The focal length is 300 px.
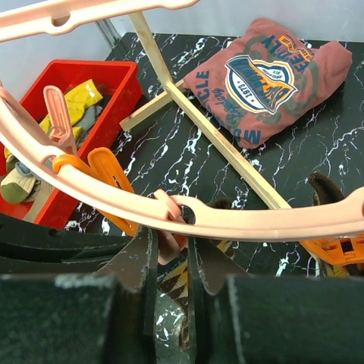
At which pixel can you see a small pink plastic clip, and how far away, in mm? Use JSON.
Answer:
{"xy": [169, 204], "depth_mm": 106}

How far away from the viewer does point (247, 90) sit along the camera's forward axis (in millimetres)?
557

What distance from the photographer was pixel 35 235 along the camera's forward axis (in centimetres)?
16.6

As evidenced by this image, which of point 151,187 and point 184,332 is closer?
point 184,332

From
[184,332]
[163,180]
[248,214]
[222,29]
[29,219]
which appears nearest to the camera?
[248,214]

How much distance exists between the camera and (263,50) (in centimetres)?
60.6

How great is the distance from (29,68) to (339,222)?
0.829 m

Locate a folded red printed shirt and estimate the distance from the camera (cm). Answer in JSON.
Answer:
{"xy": [267, 76], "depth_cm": 58.2}

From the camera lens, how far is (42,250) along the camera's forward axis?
0.535ft

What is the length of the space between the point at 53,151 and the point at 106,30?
2.869 feet

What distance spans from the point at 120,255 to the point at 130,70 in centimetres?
60.7

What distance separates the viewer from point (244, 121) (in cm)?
51.9

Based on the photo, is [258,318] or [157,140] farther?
[157,140]

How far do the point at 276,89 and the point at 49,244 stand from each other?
478mm

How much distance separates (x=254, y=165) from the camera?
516mm

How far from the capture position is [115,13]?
142mm

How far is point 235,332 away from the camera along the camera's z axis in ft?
0.123

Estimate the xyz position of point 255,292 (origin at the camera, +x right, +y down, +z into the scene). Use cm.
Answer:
(0.8, 1.2, 3.3)

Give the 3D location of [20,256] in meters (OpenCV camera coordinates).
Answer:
(-0.089, 0.041, 0.161)
